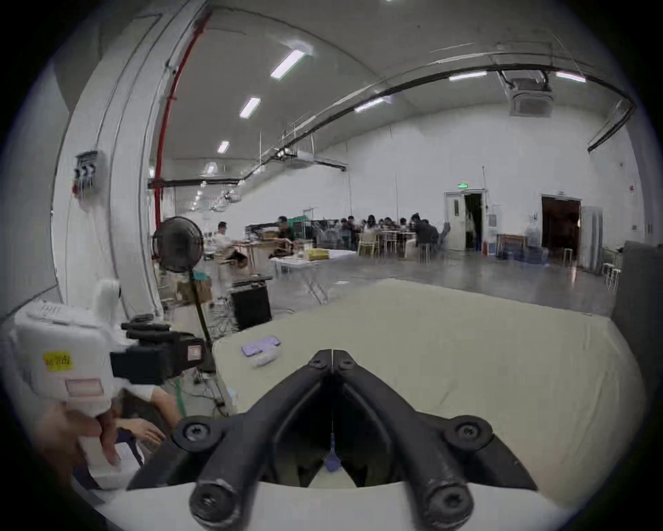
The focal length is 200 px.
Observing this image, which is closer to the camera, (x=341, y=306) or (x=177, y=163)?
(x=341, y=306)

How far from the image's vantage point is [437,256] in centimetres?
521.2

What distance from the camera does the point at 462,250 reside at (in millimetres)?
5865

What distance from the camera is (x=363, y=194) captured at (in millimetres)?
8368

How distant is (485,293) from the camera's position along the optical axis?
2406mm

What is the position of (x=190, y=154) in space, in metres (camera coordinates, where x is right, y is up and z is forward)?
(-6.670, 5.273, 6.751)

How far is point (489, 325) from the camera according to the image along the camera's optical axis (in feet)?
2.410

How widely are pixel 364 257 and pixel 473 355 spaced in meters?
5.249

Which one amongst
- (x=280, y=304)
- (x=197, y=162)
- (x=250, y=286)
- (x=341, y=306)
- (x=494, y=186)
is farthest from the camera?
(x=197, y=162)

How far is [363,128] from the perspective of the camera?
276.18 inches

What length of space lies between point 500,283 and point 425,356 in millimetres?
3436

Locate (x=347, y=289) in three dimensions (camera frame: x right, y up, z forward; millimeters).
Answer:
(239, -356, 2960)

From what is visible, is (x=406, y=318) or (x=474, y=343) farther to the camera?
(x=406, y=318)

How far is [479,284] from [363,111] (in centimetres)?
672.7

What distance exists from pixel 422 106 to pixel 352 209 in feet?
17.951

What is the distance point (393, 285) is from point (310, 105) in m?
6.798

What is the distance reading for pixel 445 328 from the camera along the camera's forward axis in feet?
2.625

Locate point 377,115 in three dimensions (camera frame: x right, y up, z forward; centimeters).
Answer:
(176.3, 567.0, 591.5)

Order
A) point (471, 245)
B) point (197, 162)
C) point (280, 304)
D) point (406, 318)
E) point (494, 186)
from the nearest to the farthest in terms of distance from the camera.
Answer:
1. point (406, 318)
2. point (280, 304)
3. point (494, 186)
4. point (471, 245)
5. point (197, 162)

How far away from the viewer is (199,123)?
4.812m

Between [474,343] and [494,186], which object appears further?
[494,186]

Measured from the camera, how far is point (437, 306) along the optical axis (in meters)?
1.037

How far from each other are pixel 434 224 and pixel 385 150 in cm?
367.6
